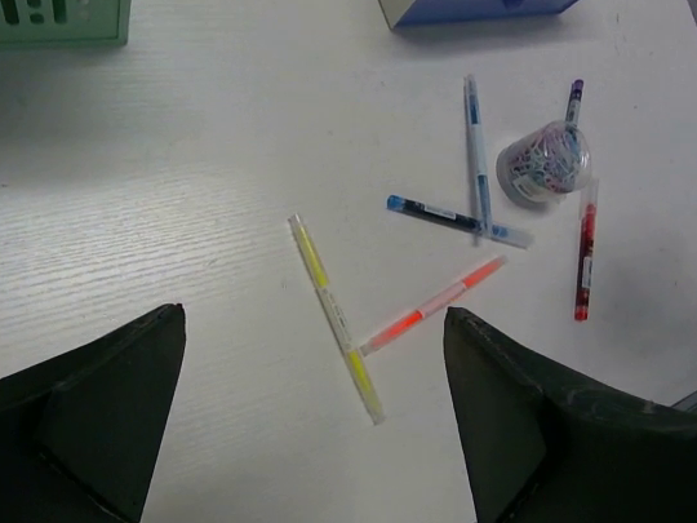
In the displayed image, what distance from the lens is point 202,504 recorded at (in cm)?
29.0

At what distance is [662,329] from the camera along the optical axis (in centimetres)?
50.8

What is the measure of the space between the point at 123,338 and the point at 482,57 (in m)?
0.45

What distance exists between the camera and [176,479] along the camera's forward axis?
287mm

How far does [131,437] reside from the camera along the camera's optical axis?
0.11 metres

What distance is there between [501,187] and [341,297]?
189 mm

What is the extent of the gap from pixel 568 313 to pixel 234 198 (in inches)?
12.14

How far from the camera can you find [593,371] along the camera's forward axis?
45.3 centimetres

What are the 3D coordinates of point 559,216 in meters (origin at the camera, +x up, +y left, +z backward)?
(0.042, -0.195, -0.474)

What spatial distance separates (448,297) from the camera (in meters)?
0.39

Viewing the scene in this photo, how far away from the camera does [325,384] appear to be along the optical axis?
33.9 centimetres

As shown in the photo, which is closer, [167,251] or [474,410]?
[474,410]

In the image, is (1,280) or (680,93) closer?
(1,280)

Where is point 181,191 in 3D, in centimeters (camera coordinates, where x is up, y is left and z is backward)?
(4.5, 10.7, -32.1)

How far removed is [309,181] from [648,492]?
0.32m

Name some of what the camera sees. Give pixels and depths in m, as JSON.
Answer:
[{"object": "red pen", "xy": [586, 264], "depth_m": 0.468}, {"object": "orange pen", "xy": [431, 309], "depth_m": 0.385}, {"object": "yellow pen", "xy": [333, 314], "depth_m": 0.346}]

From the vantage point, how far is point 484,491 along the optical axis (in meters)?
0.11

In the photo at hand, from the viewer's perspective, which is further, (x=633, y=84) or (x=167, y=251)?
(x=633, y=84)
